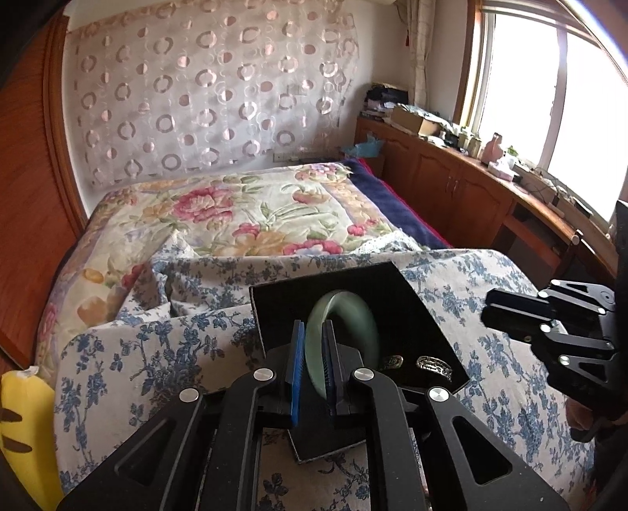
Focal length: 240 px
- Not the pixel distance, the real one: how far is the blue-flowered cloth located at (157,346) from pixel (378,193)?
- 111.3 centimetres
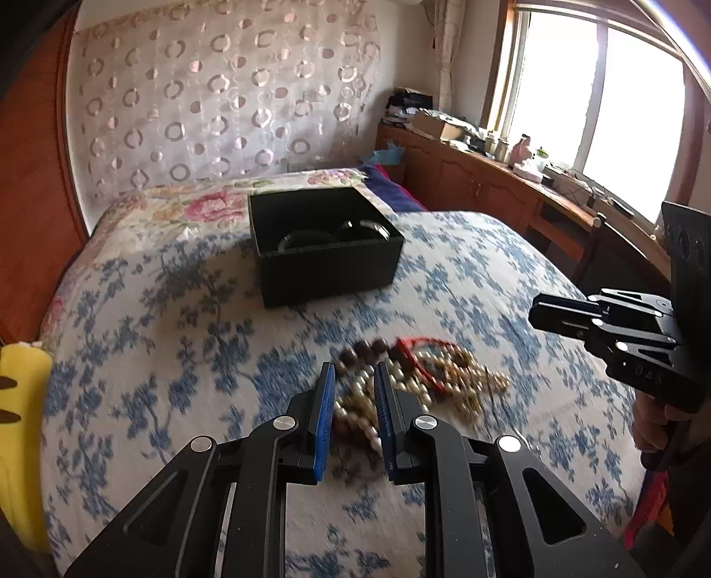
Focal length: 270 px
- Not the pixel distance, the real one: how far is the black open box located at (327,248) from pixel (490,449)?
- 18.0 centimetres
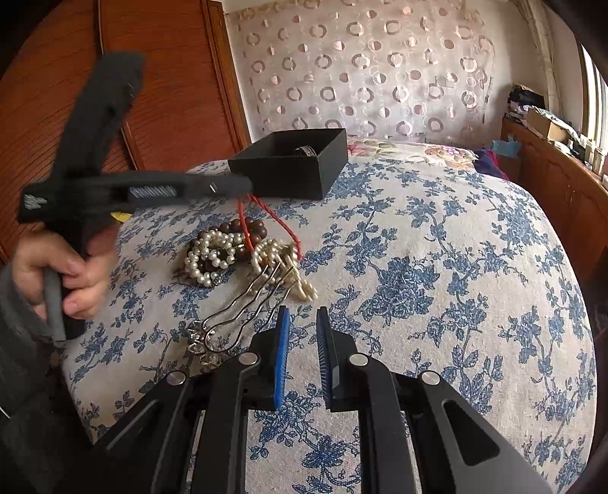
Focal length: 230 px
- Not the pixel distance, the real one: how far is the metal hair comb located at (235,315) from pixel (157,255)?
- 16.1 centimetres
